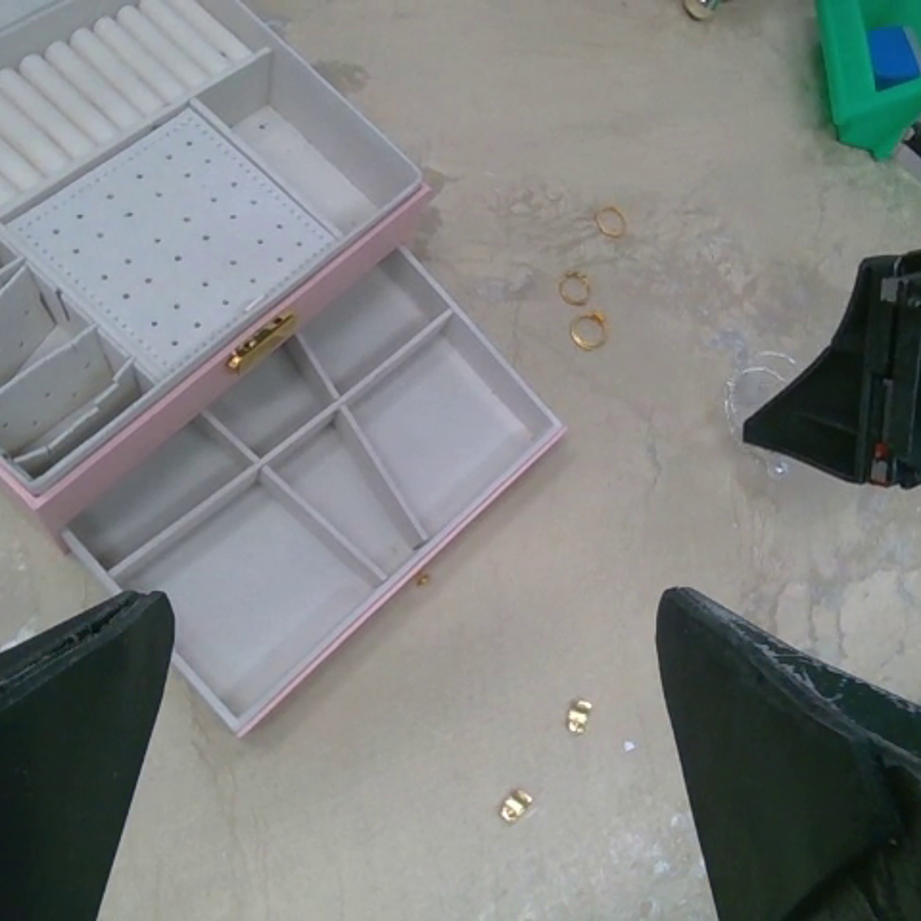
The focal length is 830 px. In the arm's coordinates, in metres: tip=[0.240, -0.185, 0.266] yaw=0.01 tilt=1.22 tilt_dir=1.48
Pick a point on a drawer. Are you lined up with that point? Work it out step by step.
Drawer: pixel (290, 507)
Spot straight below the gripper: (277, 719)
Error right in the picture ≈ -0.003 m
Error up in the picture ≈ 0.096 m
Picture right, in the arm's axes = (cos(yaw), sin(yaw)) = (cos(0.01), sin(0.01)) = (1.000, 0.010)
Picture up, in the arm's axes = (-sin(yaw), cos(yaw)) = (-0.010, 1.000)
Move = error right × picture right + error up × picture up = -0.003 × (1.000, 0.010) + 0.096 × (-0.010, 1.000) = (-0.004, 0.096) m
Target = tip + move = (0.240, -0.185) + (-0.004, 0.096) = (0.236, -0.089) m
Length of the move = √((-0.004)² + 0.096²) = 0.096 m
Lined up (within 0.02 m)? 0.096 ≥ 0.02, so no
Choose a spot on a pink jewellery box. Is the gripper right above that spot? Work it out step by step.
Pink jewellery box: pixel (71, 192)
Spot straight below the gripper: (277, 719)
Error right in the picture ≈ -0.110 m
Error up in the picture ≈ 0.203 m
Picture right, in the arm's axes = (cos(yaw), sin(yaw)) = (cos(0.01), sin(0.01)) = (1.000, 0.010)
Picture up, in the arm's axes = (-sin(yaw), cos(yaw)) = (-0.010, 1.000)
Move = error right × picture right + error up × picture up = -0.110 × (1.000, 0.010) + 0.203 × (-0.010, 1.000) = (-0.112, 0.202) m
Target = tip + move = (0.240, -0.185) + (-0.112, 0.202) = (0.128, 0.017) m
Length of the move = √((-0.112)² + 0.202²) = 0.231 m
Lined up (within 0.02 m)? 0.231 ≥ 0.02, so no
